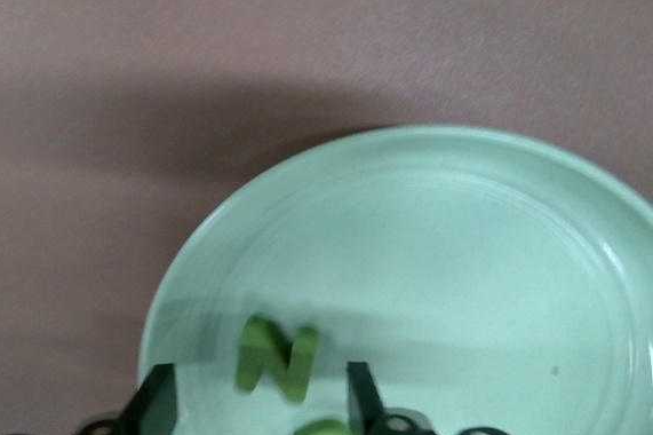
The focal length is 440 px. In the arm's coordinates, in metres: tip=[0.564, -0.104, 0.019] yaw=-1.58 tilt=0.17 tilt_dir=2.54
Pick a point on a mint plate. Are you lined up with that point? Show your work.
Mint plate: pixel (516, 286)
Going straight down, the gripper lands at: (264, 366)
Error right in the image ≈ 0.094 m
Error up in the image ≈ 0.033 m
Image right, in the arm's axes = (cos(yaw), sin(yaw)) = (cos(-1.58), sin(-1.58)) = (-0.009, -1.000)
Image up, in the arm's axes = (-sin(yaw), cos(yaw)) = (1.000, -0.009)
Move = error right × image right + error up × image up = 0.094 × (-0.009, -1.000) + 0.033 × (1.000, -0.009) = (0.032, -0.094) m
New position = tip + move = (0.564, -0.104) + (0.032, -0.094) = (0.596, -0.198) m
Length of the move = √(0.032² + (-0.094)²) = 0.099 m
Lined up (within 0.02 m)? 0.099 ≥ 0.02, so no
